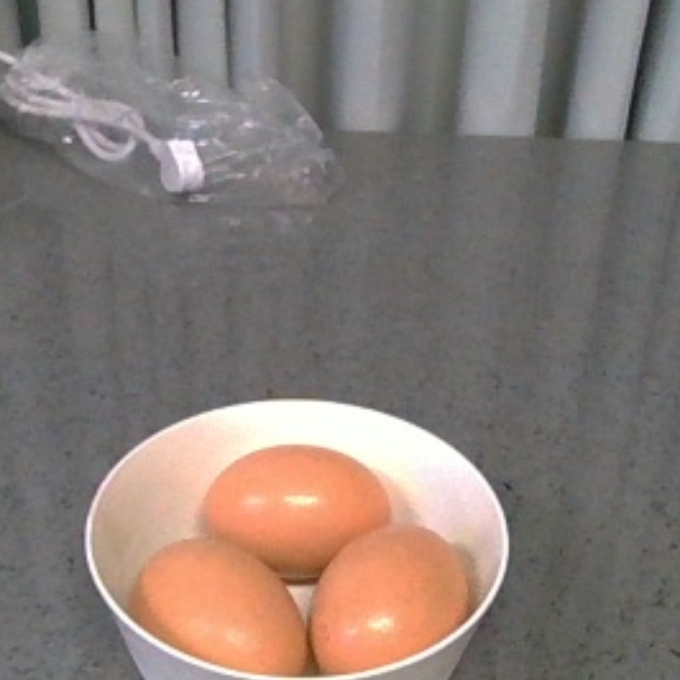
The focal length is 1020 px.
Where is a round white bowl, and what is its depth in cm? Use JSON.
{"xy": [146, 502], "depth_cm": 31.6}
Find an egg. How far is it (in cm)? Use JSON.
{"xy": [392, 594], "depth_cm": 26.6}
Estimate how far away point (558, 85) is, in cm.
74.9
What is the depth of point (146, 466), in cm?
31.8
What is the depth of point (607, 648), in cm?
31.1
